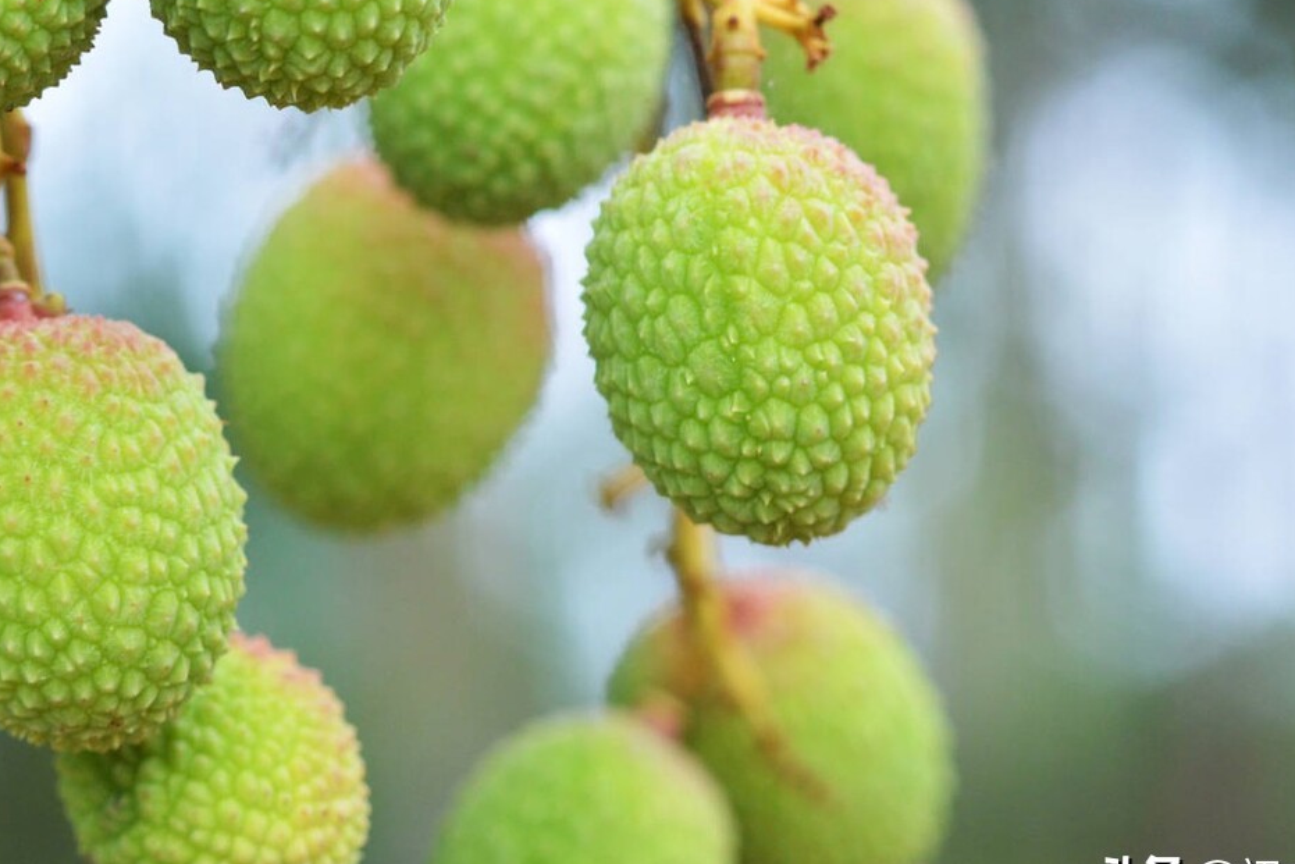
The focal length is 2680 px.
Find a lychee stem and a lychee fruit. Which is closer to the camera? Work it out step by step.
Lychee stem: at (729, 647), depth ≈ 28.4 cm
Lychee fruit: at (61, 523), depth ≈ 18.9 cm
Comparison: 18.9 < 28.4
Closer to the camera: lychee fruit
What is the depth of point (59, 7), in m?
0.183
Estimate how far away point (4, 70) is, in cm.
18.2
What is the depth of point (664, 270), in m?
0.195
